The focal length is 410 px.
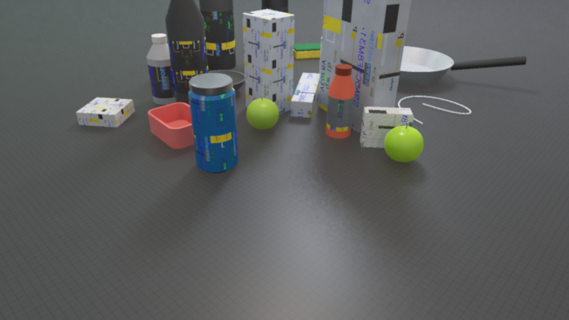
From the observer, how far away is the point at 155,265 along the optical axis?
490 mm

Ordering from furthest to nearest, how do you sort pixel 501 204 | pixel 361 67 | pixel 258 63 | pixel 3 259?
1. pixel 258 63
2. pixel 361 67
3. pixel 501 204
4. pixel 3 259

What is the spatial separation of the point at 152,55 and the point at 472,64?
0.786 metres

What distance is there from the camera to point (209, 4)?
3.412 feet

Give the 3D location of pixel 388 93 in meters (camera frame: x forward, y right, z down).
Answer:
(0.748, 0.190, -0.122)

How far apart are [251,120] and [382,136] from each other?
9.72 inches

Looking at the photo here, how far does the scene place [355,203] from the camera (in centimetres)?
60.2

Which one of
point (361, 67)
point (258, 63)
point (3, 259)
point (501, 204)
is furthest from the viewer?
point (258, 63)

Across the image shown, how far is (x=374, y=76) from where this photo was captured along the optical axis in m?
0.721

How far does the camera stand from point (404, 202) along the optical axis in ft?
1.988

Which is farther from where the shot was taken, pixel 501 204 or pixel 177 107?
pixel 177 107

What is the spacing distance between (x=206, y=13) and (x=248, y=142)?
0.471 m

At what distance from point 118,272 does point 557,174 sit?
685 mm

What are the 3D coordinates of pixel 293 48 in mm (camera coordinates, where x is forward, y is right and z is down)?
(831, 17, -227)

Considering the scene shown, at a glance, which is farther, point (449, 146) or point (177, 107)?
point (177, 107)

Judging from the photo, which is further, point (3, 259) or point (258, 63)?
point (258, 63)

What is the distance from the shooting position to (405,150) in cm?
67.1

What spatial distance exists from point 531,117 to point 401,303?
641 mm

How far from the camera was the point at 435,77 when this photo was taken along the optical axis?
1.031 meters

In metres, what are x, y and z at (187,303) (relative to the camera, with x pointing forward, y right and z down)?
(0.441, -0.105, 0.155)

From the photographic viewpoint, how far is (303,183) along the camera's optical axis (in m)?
0.647

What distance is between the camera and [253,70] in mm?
844

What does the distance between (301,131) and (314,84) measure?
17.7cm
